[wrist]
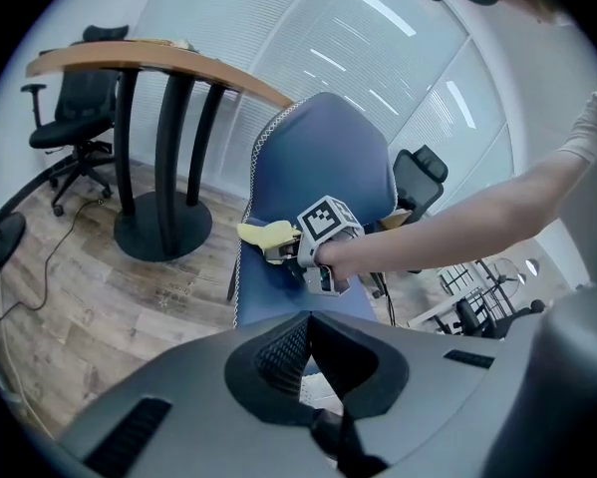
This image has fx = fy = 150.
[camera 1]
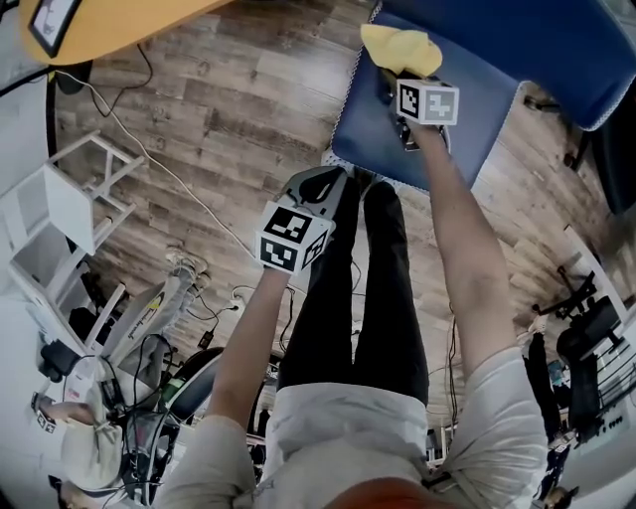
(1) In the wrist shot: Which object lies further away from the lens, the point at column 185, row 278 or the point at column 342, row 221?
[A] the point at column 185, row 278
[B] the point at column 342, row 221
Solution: A
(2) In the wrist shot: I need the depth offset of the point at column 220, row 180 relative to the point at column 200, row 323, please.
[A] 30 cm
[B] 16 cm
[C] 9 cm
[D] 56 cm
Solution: D
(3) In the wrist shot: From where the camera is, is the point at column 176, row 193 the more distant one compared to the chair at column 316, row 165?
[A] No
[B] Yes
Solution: B
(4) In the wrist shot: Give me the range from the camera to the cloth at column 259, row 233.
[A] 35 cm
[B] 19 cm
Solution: A
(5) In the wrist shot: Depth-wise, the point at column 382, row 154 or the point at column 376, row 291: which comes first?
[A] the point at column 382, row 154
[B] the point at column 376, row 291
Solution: A
